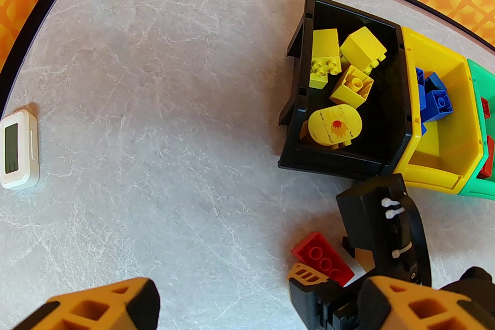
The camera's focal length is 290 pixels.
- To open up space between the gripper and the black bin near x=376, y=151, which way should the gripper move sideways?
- left
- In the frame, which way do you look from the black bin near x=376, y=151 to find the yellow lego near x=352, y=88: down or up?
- up
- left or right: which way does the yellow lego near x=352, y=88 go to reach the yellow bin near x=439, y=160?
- right
